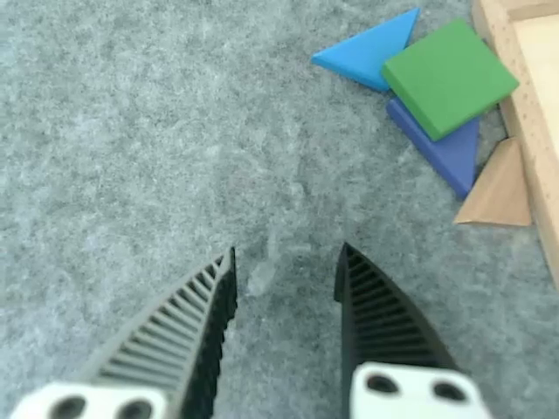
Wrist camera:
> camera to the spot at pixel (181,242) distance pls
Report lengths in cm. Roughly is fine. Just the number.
15
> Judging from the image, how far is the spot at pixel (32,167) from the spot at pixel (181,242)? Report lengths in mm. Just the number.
69
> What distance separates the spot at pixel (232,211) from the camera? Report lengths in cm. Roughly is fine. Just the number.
15
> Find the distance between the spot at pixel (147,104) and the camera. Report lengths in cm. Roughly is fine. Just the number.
16
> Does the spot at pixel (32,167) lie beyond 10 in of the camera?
no
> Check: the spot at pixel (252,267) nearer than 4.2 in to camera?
no
